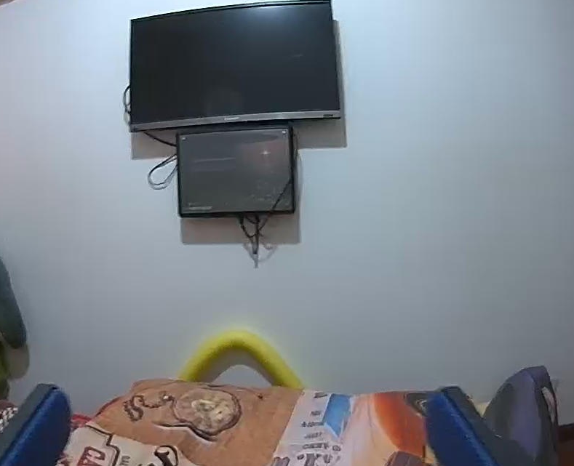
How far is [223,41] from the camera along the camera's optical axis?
1.459 m

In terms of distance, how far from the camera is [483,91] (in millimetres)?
1492

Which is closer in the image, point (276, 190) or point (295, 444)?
point (295, 444)

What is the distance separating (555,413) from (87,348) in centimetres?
180.1

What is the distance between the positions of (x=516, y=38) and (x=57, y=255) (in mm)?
1983

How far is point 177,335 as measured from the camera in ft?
5.190

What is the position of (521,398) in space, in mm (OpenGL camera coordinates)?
(839, -557, -1349)

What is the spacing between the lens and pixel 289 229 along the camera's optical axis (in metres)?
1.548

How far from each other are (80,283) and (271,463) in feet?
4.011

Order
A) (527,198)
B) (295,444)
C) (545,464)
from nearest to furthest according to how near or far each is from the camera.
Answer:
(295,444), (545,464), (527,198)

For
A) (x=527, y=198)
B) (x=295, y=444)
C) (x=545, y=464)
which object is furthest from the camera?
(x=527, y=198)

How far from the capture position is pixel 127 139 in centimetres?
156.1

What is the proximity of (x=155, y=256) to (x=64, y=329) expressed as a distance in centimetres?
50.0

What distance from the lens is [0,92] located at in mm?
1576

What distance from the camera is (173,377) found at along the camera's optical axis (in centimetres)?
158.6

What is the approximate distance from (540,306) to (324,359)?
0.866 metres

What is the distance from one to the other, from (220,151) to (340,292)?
630mm

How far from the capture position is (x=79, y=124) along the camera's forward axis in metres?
1.567

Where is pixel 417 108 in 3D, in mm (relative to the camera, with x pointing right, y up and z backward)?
(463, 442, -1507)

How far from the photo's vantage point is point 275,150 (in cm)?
145.9

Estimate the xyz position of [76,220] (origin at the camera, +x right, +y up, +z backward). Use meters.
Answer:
(-0.794, 0.057, -1.580)
